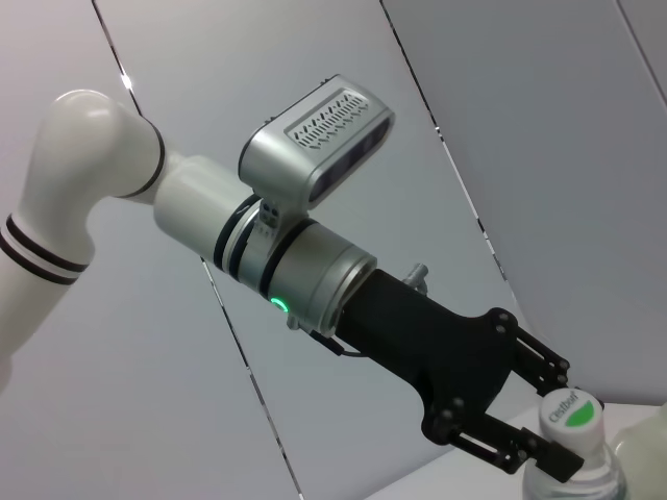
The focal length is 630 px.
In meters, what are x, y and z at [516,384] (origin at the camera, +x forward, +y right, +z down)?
(0.942, 0.261, 0.198)

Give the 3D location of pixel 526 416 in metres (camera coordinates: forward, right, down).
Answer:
(0.908, 0.266, 0.236)

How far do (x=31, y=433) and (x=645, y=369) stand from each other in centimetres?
74.4

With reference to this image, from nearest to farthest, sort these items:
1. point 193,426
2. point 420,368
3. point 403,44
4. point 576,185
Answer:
point 420,368, point 576,185, point 193,426, point 403,44

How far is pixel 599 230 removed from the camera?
2.384ft

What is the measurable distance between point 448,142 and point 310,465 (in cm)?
50.9

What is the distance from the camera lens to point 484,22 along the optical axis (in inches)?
30.39

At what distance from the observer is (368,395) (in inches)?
35.11

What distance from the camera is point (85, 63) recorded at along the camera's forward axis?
0.857 metres

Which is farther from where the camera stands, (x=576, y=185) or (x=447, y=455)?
(x=447, y=455)

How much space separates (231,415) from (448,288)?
1.183ft

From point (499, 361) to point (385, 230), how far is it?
1.903 ft

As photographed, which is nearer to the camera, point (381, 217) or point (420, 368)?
point (420, 368)

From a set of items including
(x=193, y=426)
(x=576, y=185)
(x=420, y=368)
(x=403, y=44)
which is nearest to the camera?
(x=420, y=368)

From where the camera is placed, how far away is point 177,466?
818 mm

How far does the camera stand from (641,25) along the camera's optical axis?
0.571 m

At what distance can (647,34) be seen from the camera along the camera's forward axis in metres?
0.569

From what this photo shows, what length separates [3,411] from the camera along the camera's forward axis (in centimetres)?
77.7

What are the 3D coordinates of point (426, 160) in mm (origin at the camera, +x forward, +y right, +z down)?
(960, 131, -138)

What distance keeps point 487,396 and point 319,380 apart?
549mm

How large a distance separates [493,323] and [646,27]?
0.364 metres

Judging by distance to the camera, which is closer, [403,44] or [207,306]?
[207,306]

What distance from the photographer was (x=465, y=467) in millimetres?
808
